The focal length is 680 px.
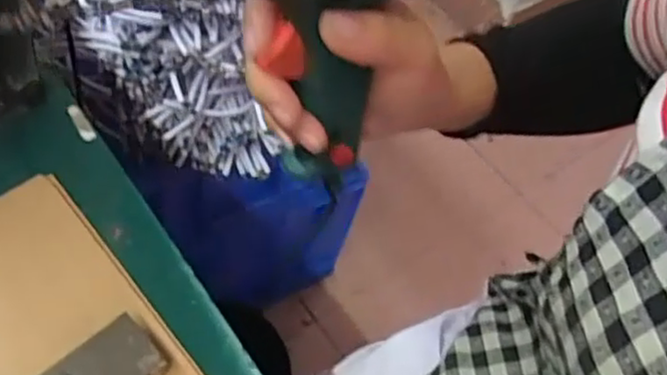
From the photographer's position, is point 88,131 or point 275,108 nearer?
point 275,108

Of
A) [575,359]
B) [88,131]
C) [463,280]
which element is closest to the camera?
[575,359]

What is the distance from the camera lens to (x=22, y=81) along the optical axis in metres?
0.33

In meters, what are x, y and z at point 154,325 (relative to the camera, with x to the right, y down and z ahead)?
(-0.081, 0.062, 0.298)

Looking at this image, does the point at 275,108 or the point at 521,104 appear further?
the point at 521,104

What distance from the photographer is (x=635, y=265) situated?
0.27 meters

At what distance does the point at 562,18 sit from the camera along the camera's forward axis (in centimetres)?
46.5

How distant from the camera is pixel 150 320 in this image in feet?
0.98

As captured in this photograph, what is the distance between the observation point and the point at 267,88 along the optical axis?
0.31 m

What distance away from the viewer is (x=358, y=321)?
1286 mm

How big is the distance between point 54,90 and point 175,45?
0.28 m

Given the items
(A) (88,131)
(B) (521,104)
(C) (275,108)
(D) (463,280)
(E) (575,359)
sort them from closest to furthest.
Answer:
(E) (575,359) < (C) (275,108) < (A) (88,131) < (B) (521,104) < (D) (463,280)

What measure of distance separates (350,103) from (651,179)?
0.13m

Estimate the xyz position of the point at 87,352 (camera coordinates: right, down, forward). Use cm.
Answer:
(-10.3, 6.9, 27.2)

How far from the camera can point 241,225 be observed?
3.487 ft

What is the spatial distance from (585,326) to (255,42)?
17.4 centimetres

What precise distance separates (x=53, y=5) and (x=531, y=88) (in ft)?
1.26

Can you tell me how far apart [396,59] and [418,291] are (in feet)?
3.52

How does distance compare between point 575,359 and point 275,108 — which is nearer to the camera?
point 575,359

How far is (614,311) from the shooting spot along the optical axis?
26.5 cm

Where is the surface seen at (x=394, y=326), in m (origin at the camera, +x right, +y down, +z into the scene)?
(0.107, 0.259, 1.311)

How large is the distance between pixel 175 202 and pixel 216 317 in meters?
0.70

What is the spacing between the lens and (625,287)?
0.26 m
